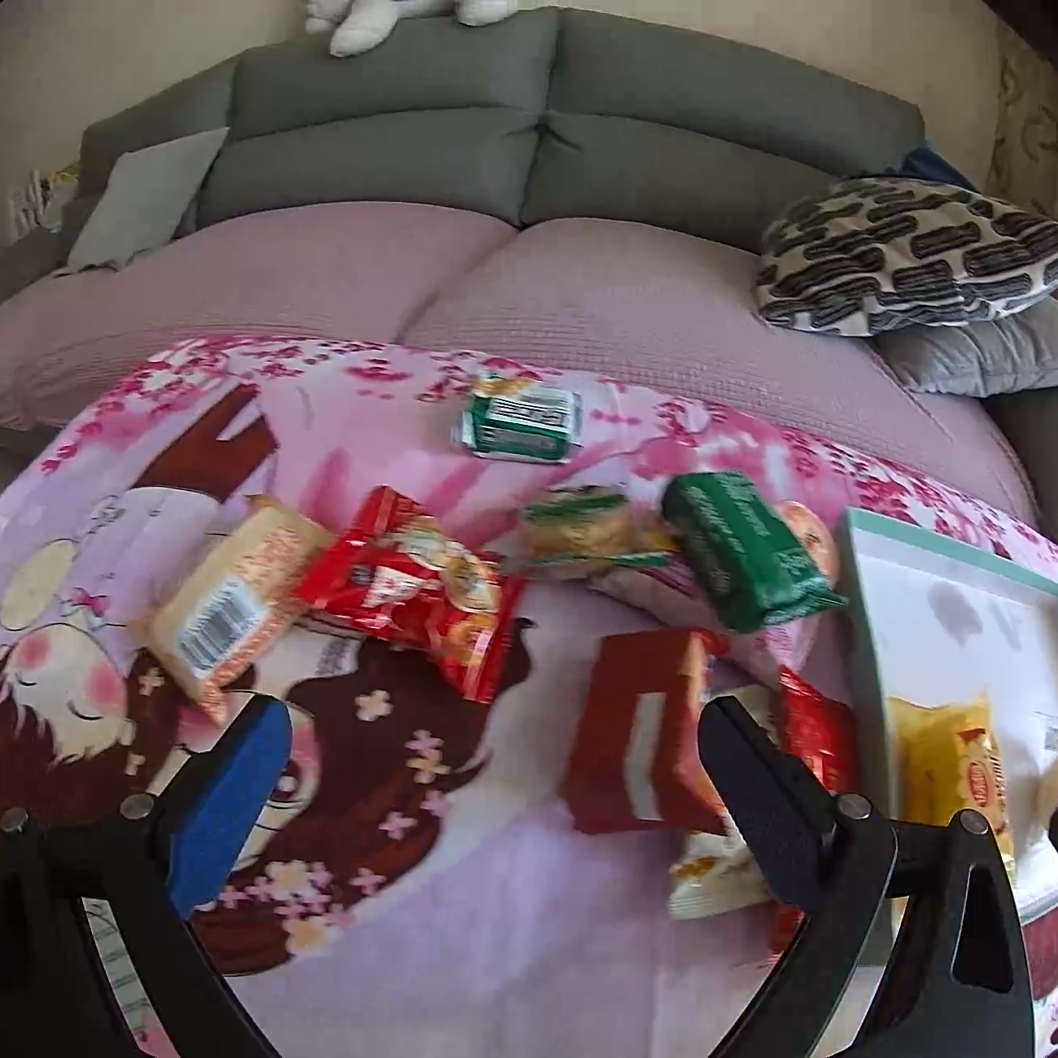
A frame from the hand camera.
Say the white packet at (714, 872) is blown rightward. Does it drift toward the edge or the middle of the image?

The edge.

From the camera's view, would pushing the yellowish biscuit pack on its right side make it slide toward the green block at (746, 554)?

No.

In a depth image where larger numbers mean farther from the camera, which would have the larger value, the yellowish biscuit pack or the white packet at (714, 872)?

The yellowish biscuit pack.

Consider two statements: the white packet at (714, 872) is to the right of the pale barcode packet at (242, 603), and the white packet at (714, 872) is to the left of the pale barcode packet at (242, 603). Which statement holds, the second claim or the first claim?

The first claim.

